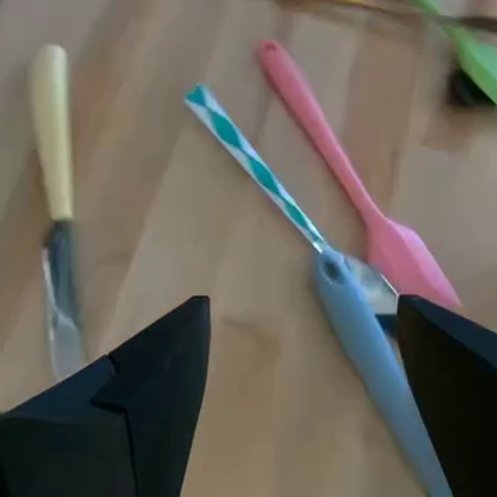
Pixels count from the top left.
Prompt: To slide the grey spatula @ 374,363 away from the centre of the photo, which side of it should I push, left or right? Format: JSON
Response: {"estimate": "left"}

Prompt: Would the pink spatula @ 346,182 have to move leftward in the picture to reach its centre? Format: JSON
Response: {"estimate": "yes"}

